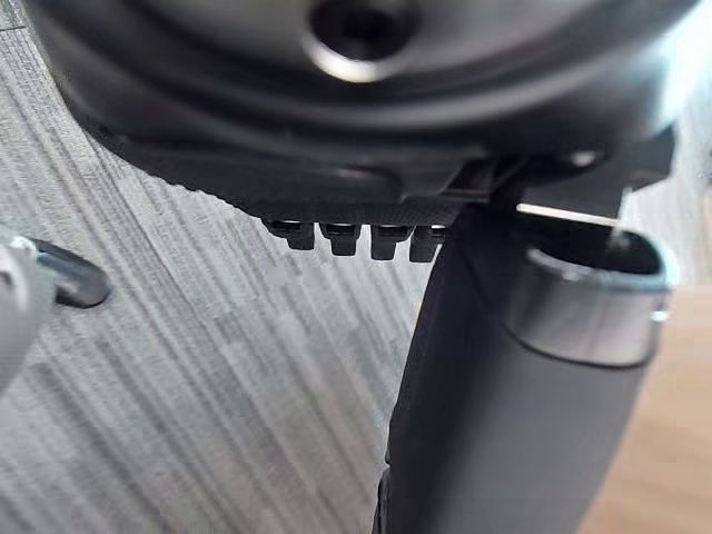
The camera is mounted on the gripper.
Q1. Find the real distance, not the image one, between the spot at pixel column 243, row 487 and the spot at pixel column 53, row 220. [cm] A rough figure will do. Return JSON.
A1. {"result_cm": 51}

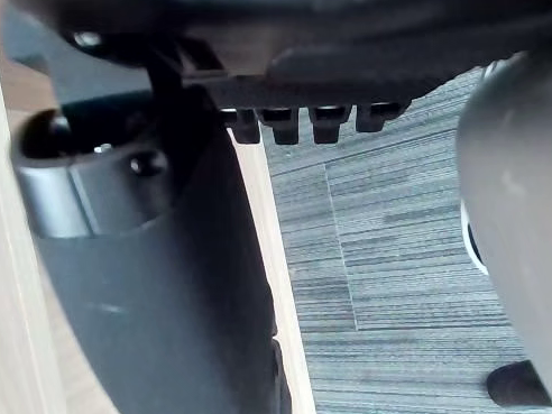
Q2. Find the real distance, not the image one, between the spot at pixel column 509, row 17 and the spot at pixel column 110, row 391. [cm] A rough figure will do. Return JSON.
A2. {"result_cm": 9}

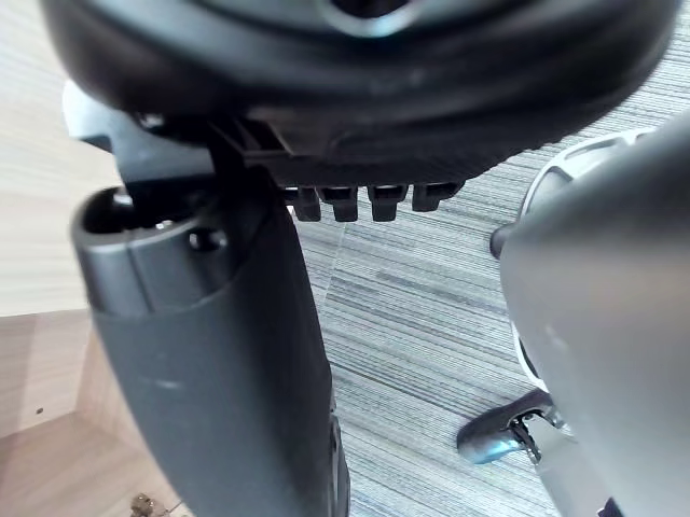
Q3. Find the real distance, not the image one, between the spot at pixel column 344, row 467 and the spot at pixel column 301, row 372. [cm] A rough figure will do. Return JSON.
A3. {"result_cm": 6}

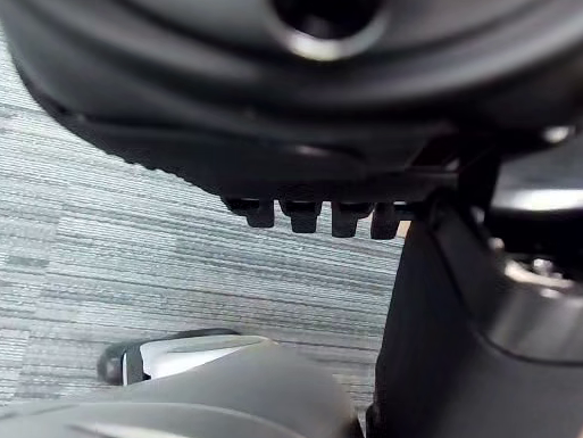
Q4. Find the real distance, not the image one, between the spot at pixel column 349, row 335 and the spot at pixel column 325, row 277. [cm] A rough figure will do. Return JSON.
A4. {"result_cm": 11}

